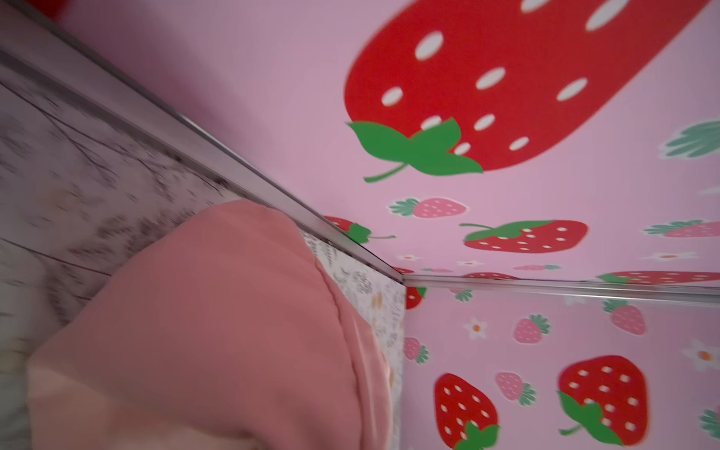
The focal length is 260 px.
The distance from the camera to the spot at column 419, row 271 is 78.7 centimeters.
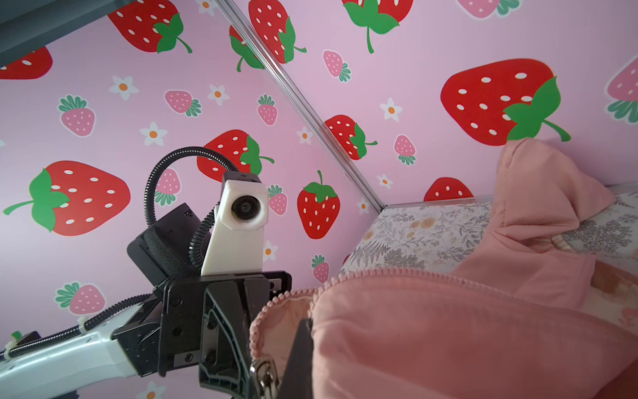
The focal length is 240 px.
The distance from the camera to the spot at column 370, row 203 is 94.4 centimeters.
